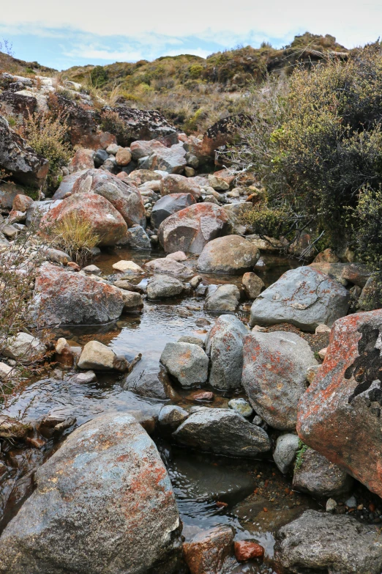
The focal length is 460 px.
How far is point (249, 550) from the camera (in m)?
3.375
